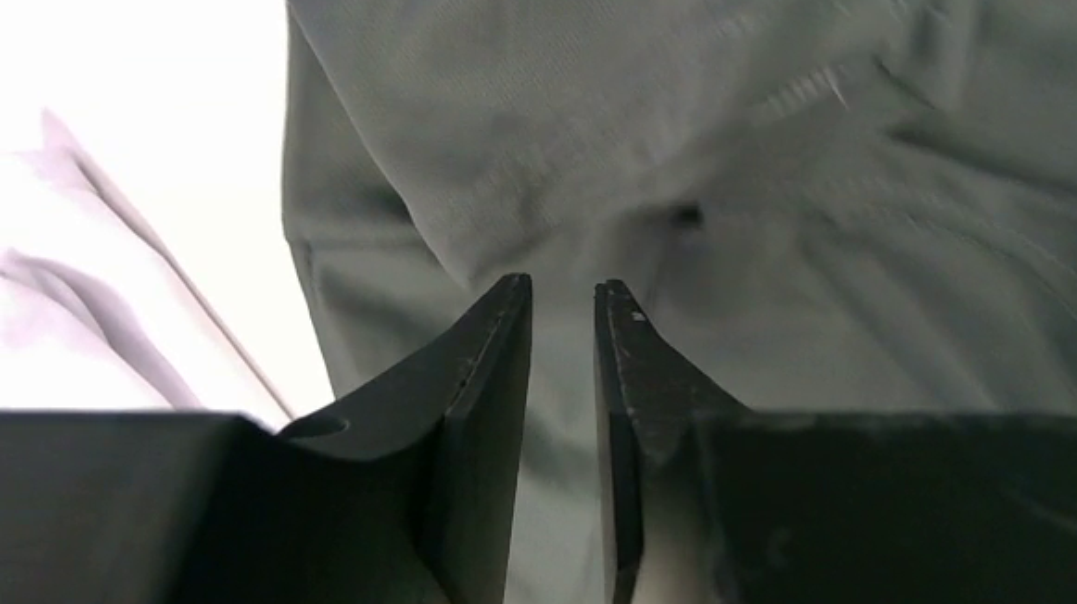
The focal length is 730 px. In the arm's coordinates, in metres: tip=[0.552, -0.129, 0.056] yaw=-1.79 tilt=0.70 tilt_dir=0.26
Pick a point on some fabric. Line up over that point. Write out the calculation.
Fabric: at (859, 13)
Where the gripper would land: (598, 257)
Error right in the picture: about 0.052 m
Error up in the picture: about 0.056 m
Picture right, in the arm's axes = (cos(yaw), sin(yaw)) = (cos(-1.79), sin(-1.79)) = (-0.217, -0.976)
Picture up, in the arm's axes = (-sin(yaw), cos(yaw)) = (0.976, -0.217)
Move = error right * picture right + error up * picture up = 0.052 * (-0.217, -0.976) + 0.056 * (0.976, -0.217) = (0.043, -0.063) m
Target = tip + move = (0.552, -0.129) + (0.043, -0.063) = (0.595, -0.192) m
Length of the move = sqrt(0.043^2 + (-0.063)^2) = 0.076 m
Already lined up (within 0.02 m)? 0.076 >= 0.02, so no
